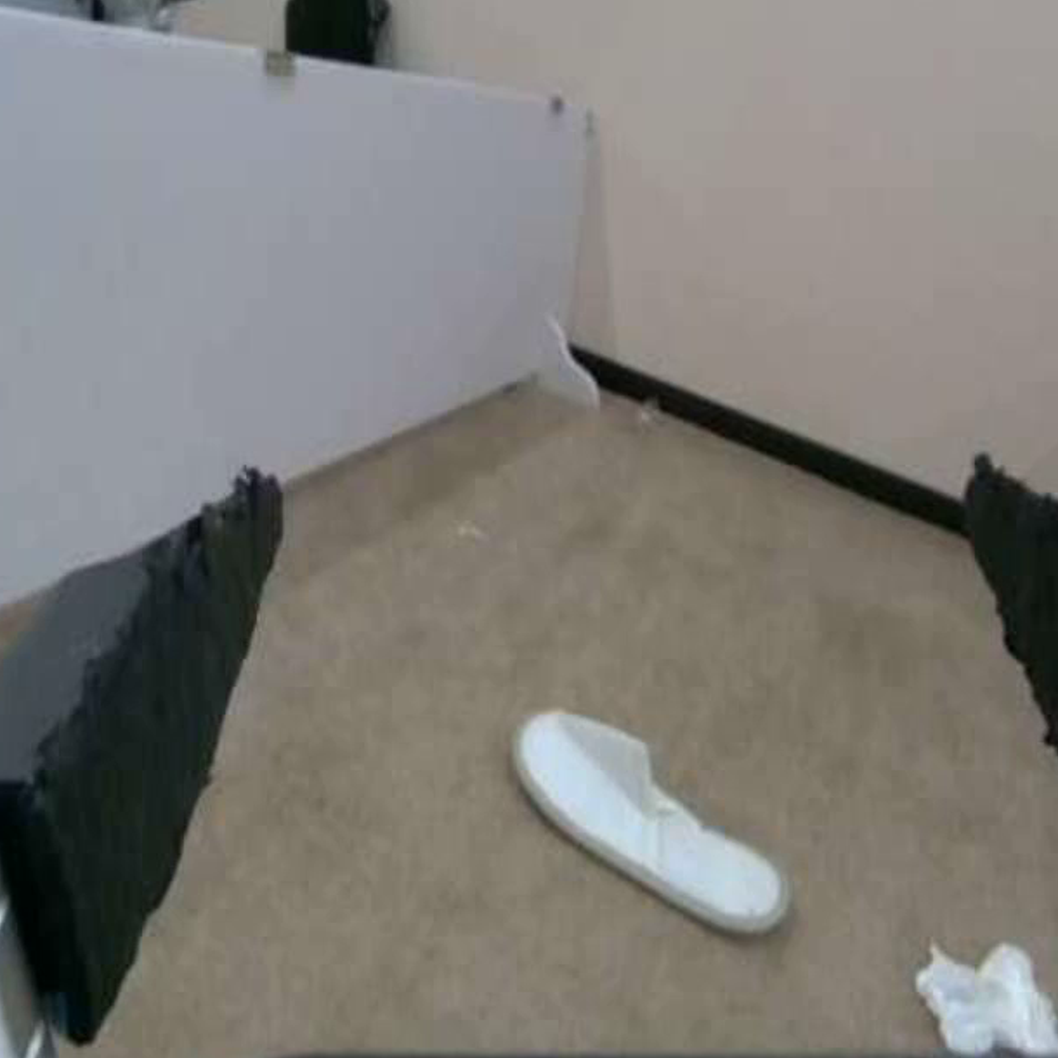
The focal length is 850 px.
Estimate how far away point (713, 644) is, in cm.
104.4
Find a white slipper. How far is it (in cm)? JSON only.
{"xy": [647, 819], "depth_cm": 73.2}
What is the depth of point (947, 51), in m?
1.391
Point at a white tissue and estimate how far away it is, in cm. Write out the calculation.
Position in the image: (987, 999)
Opposite edges: (921, 999), (1050, 999)
Apparent span = 1050 − 921 = 129 px
True span ≈ 10.4 cm
Depth = focal length × true span ÷ apparent span = 850 × 10.4 ÷ 129 = 68.5 cm
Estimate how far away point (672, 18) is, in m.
1.570
